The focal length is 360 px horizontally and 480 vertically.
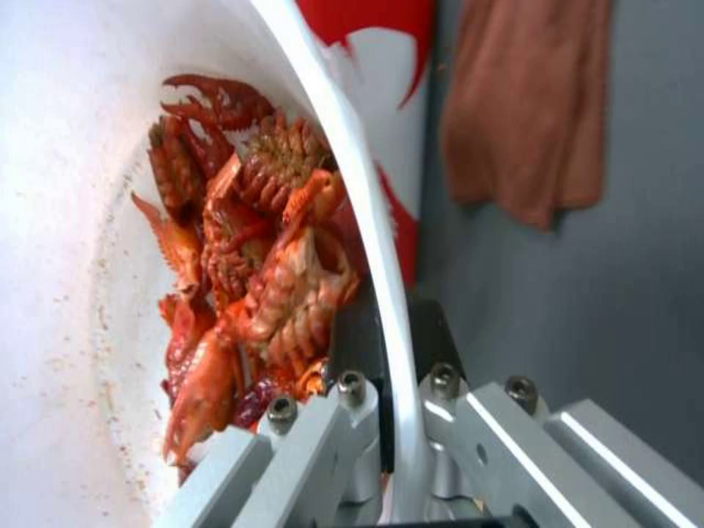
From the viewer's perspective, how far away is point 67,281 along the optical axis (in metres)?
0.208

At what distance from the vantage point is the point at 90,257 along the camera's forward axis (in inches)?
8.30

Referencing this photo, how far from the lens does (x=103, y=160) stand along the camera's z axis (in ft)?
0.643

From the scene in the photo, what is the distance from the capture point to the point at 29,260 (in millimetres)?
195

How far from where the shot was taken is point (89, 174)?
0.197 m

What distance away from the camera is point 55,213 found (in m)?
0.196

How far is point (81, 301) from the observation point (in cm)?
21.2

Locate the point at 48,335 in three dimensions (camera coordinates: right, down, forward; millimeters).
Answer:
(-175, 31, 205)

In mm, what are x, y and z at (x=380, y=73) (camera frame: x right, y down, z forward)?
(29, -145, 363)

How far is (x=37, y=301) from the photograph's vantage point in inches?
7.90

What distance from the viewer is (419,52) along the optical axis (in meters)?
0.380
